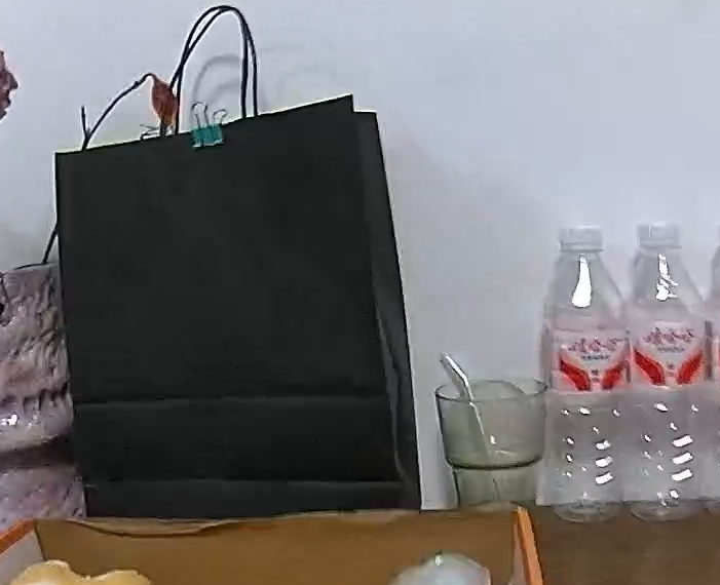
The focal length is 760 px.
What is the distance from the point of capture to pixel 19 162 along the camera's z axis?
2.164 feet

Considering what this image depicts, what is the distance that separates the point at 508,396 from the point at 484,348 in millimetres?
43

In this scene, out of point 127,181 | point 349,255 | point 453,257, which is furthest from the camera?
point 453,257

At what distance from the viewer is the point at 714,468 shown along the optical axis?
543 mm

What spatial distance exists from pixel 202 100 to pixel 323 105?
16.5 centimetres

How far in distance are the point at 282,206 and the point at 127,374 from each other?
0.17m

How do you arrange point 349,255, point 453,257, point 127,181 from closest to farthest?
point 349,255
point 127,181
point 453,257

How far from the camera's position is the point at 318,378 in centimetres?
51.7

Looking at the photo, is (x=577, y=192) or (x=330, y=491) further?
(x=577, y=192)

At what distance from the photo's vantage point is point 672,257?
1.800ft

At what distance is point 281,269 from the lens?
20.52 inches

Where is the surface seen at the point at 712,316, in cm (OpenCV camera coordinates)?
(26.5, 0.8, 53.6)

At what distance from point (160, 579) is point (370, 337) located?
209 mm

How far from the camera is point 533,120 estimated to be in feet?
1.91

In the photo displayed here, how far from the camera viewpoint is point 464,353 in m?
0.61

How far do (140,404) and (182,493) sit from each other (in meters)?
0.07

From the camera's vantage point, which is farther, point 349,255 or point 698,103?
point 698,103

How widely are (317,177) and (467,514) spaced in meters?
0.24

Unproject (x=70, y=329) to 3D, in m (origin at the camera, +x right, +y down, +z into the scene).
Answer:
(-0.221, 0.023, 0.558)

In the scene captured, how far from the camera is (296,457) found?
0.53 metres

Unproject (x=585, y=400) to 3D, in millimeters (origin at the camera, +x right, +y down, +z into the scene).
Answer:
(168, 76, 547)

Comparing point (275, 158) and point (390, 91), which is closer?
point (275, 158)

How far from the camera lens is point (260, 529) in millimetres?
442
